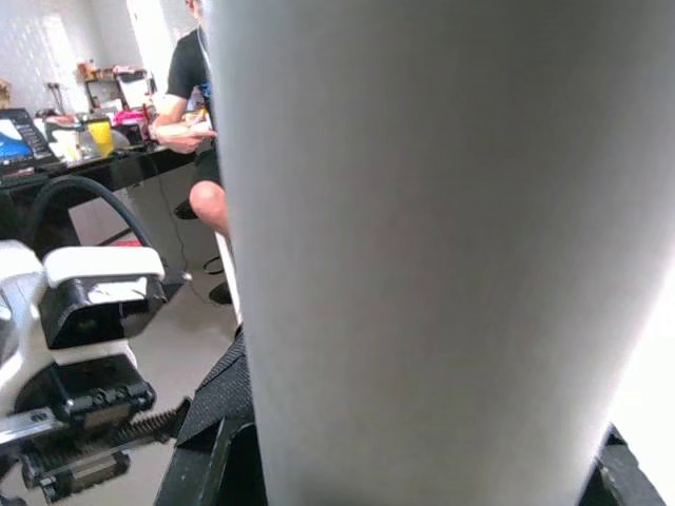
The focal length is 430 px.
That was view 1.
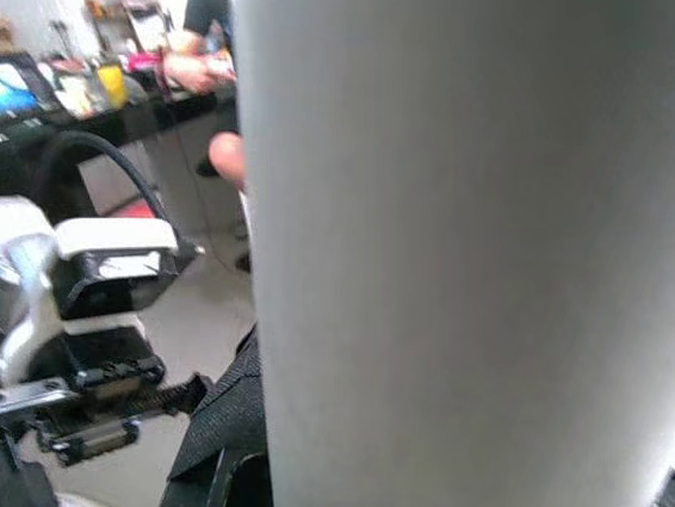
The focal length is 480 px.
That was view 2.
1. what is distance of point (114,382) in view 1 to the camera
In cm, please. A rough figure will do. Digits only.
19
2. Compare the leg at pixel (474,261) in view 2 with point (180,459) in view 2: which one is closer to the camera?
leg at pixel (474,261) in view 2
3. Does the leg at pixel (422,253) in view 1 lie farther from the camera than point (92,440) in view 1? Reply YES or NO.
NO
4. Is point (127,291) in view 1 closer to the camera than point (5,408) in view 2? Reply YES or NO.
YES
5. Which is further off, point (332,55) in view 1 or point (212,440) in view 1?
point (212,440) in view 1
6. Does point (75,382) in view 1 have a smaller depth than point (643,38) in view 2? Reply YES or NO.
NO
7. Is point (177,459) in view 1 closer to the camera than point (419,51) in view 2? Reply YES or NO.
NO
